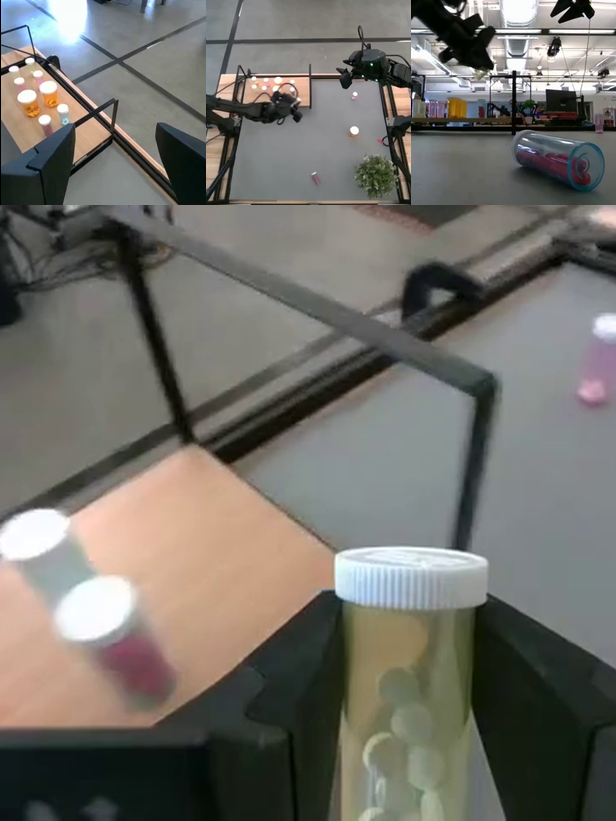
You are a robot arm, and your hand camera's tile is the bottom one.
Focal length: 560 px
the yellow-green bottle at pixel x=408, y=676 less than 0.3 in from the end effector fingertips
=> nope
